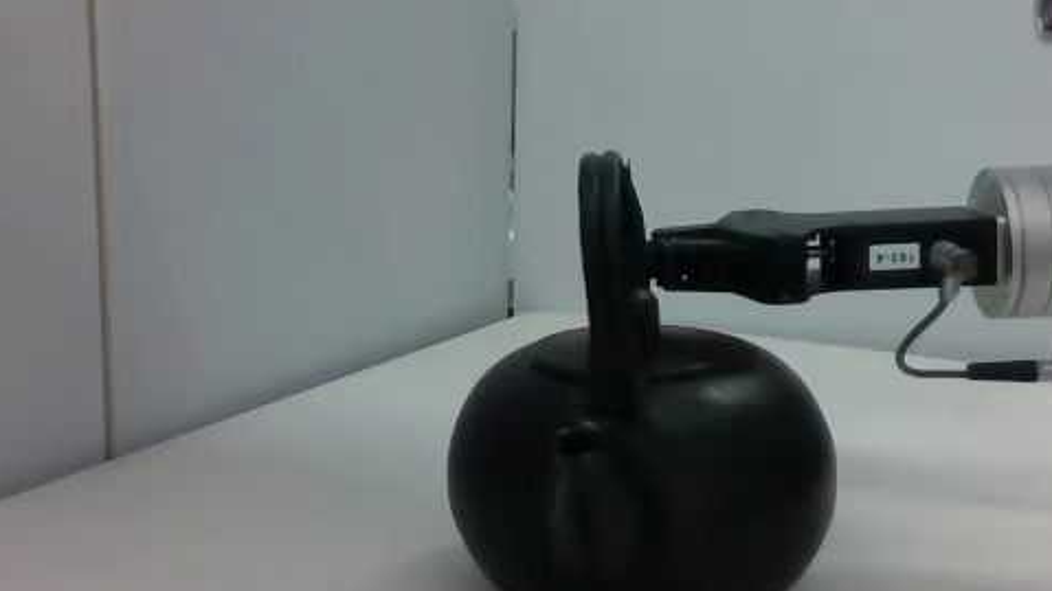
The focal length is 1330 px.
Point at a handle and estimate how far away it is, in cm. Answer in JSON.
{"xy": [607, 231], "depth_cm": 41.5}
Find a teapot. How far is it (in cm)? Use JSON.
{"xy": [642, 473], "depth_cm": 40.5}
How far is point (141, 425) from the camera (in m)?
0.666
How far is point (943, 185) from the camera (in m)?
0.841
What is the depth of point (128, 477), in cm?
61.8
